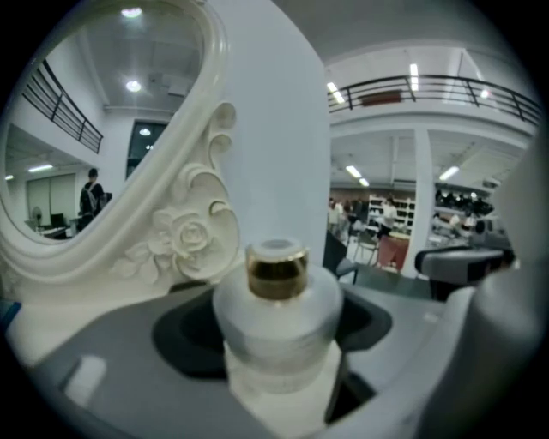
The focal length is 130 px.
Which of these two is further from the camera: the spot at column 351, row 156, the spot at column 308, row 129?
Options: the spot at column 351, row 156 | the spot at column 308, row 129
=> the spot at column 351, row 156
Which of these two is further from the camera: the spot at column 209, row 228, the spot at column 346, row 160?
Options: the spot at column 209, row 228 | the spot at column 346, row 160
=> the spot at column 346, row 160
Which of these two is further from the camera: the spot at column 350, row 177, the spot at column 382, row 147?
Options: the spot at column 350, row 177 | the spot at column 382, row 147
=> the spot at column 350, row 177
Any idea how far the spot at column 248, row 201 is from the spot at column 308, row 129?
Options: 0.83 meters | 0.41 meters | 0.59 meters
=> 0.41 meters
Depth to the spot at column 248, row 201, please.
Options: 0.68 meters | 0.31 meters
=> 0.31 meters
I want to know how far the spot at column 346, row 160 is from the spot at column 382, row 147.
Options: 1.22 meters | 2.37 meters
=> 1.22 meters
